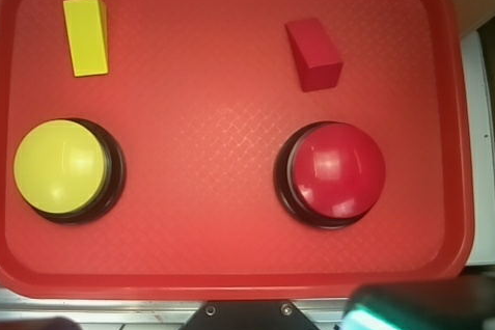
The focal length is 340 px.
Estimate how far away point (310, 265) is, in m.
0.298
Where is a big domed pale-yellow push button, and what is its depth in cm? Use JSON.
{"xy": [62, 167], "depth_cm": 26.1}
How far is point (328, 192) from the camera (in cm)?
26.9
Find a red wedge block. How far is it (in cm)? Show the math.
Position in the image: (315, 54)
Edges: (307, 19), (325, 88)
Apparent size = √((325 - 307)² + (88 - 19)²) = 71 px
True size ≈ 6.5 cm
Distance from the camera = focal length × true size / apparent size = 340 × 6.5 / 71 = 31.1 cm
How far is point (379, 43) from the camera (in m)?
0.311
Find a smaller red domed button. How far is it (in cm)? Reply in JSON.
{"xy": [338, 169], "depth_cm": 26.7}
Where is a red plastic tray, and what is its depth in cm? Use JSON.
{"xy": [218, 274], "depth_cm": 29.7}
